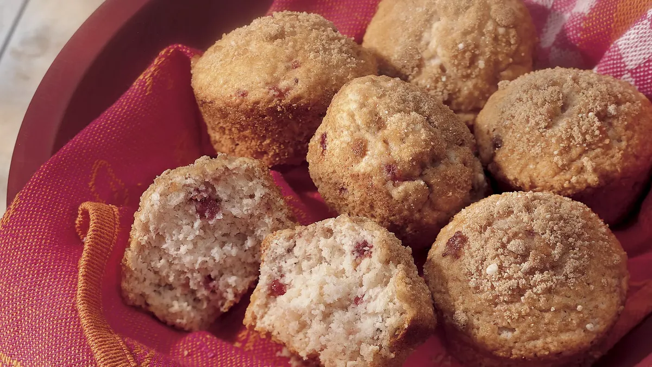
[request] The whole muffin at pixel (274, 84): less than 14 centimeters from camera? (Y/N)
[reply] N
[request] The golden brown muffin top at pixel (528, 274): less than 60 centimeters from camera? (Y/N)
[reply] Y
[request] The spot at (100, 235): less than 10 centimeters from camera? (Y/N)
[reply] N
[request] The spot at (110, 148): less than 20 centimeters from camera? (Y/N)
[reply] N
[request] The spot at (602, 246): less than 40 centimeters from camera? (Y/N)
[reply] Y
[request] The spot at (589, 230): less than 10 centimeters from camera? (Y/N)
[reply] N
